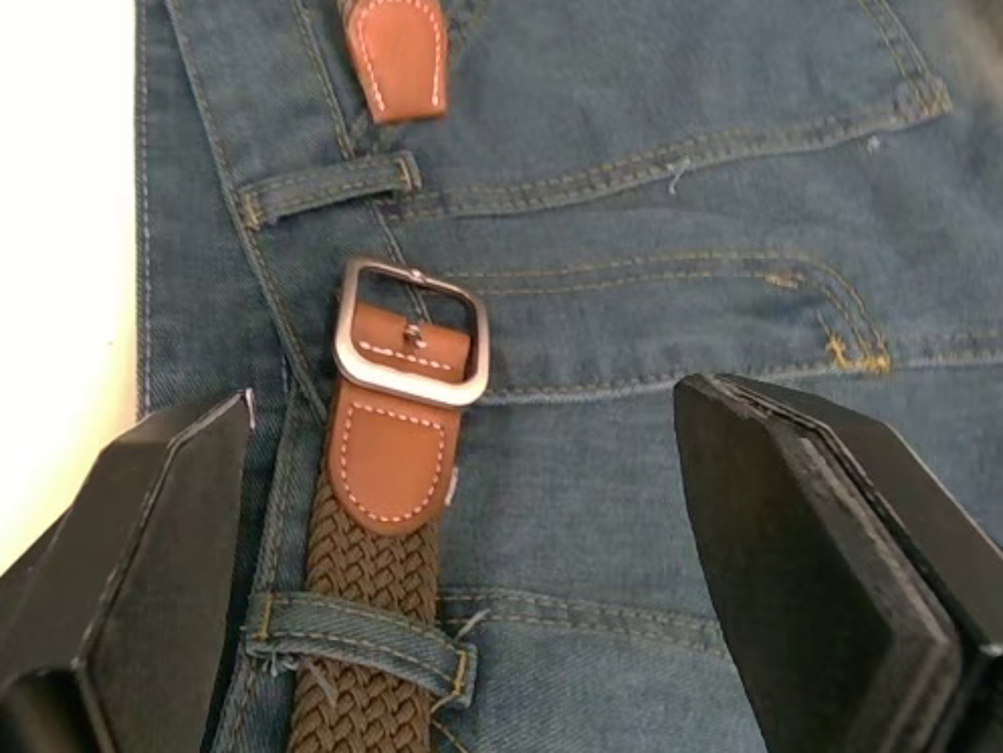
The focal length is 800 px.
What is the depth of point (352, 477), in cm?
16.2
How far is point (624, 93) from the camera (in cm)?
24.9
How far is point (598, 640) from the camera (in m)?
0.171
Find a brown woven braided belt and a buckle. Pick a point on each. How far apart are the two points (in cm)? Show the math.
Brown woven braided belt: pixel (360, 733), depth ~ 14.1 cm
Buckle: pixel (360, 370), depth ~ 16.7 cm
Difference across the image ~ 6.3 cm
Depth difference = 16.7 - 14.1 = 2.6 cm
Total distance = sqrt(difference across the image**2 + depth difference**2) = sqrt(6.3**2 + 2.6**2) = 6.8 cm
